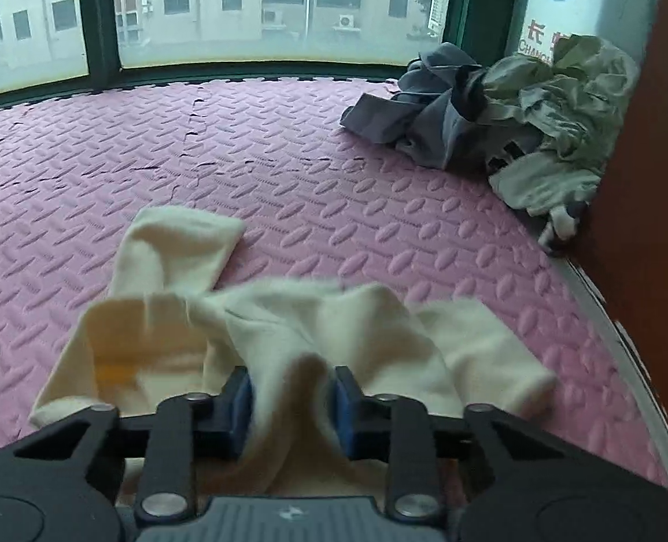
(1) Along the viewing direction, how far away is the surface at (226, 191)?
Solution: Approximately 38.2 cm.
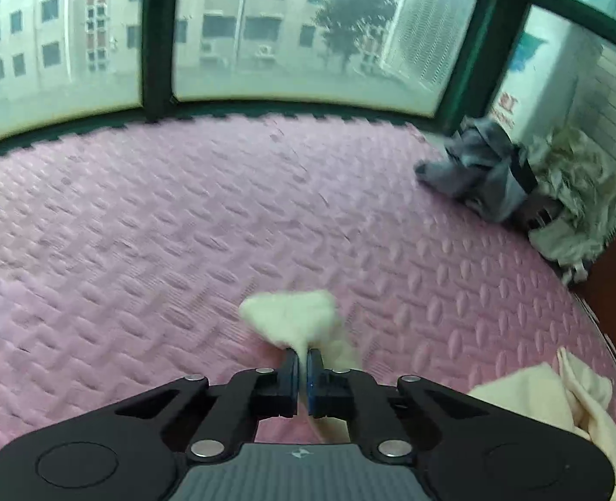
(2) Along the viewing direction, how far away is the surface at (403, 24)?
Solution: Approximately 49.5 cm.
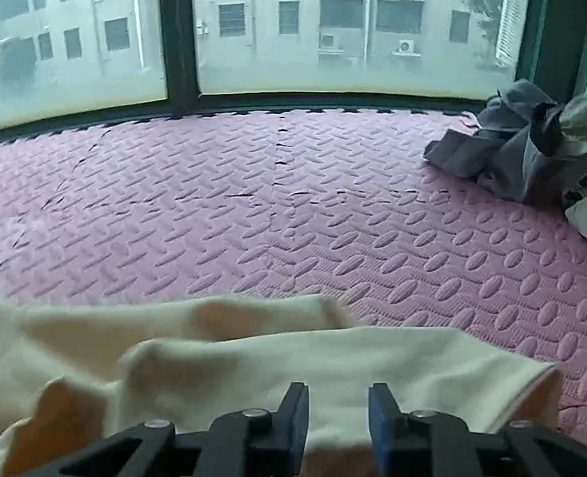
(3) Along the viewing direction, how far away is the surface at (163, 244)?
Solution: Approximately 41.4 cm.
